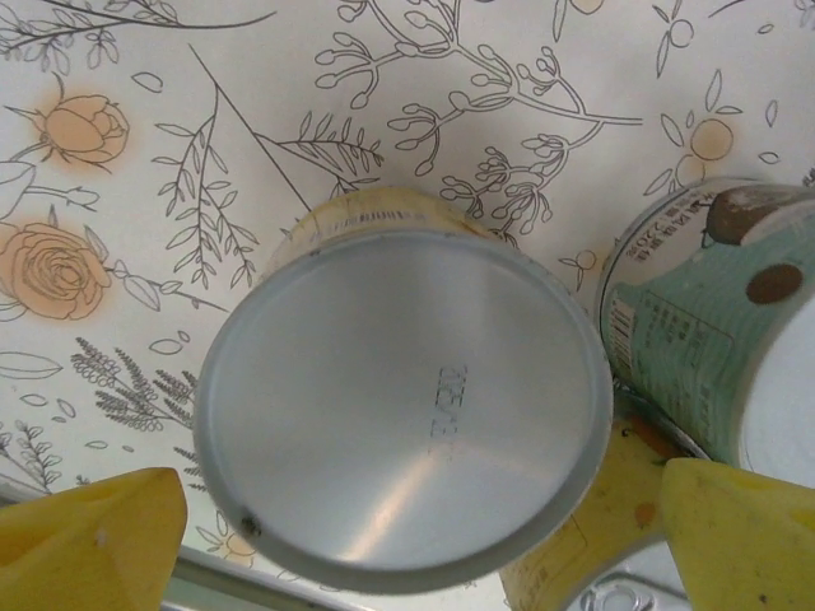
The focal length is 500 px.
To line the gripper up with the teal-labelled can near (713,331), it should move 64 mm right and 20 mm up.
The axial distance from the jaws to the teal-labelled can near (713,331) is 25 mm.
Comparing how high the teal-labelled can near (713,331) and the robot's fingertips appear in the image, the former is higher.
